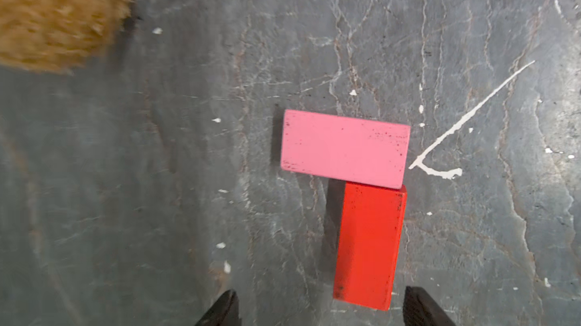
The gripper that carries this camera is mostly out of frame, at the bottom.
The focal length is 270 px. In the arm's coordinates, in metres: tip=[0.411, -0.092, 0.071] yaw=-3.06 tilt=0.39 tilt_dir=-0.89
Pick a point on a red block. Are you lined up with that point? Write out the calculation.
Red block: at (370, 246)
Where the gripper would land: (342, 250)
Error right in the image ≈ 0.014 m
Error up in the image ≈ 0.003 m
Image right, in the arm's axes = (cos(yaw), sin(yaw)) = (cos(-3.06), sin(-3.06)) = (-0.997, -0.082)
Image up, in the arm's axes = (-sin(yaw), cos(yaw)) = (0.082, -0.997)
Move = error right × image right + error up × image up = 0.014 × (-0.997, -0.082) + 0.003 × (0.082, -0.997) = (-0.014, -0.004) m
New position = tip + move = (0.411, -0.092) + (-0.014, -0.004) = (0.397, -0.096) m
Distance to move = √((-0.014)² + (-0.004)²) = 0.015 m
Lined up (within 0.02 m)? 0.015 < 0.02, so yes
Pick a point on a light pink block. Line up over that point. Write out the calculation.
Light pink block: at (344, 147)
Where the gripper would land: (342, 250)
Error right in the image ≈ 0.000 m
Error up in the image ≈ 0.049 m
Image right, in the arm's axes = (cos(yaw), sin(yaw)) = (cos(-3.06), sin(-3.06)) = (-0.997, -0.082)
Image up, in the arm's axes = (-sin(yaw), cos(yaw)) = (0.082, -0.997)
Move = error right × image right + error up × image up = 0.000 × (-0.997, -0.082) + 0.049 × (0.082, -0.997) = (0.004, -0.049) m
New position = tip + move = (0.411, -0.092) + (0.004, -0.049) = (0.415, -0.141) m
Distance to move = √(0.004² + (-0.049)²) = 0.049 m
Lined up already (within 0.02 m)? 0.049 ≥ 0.02, so no
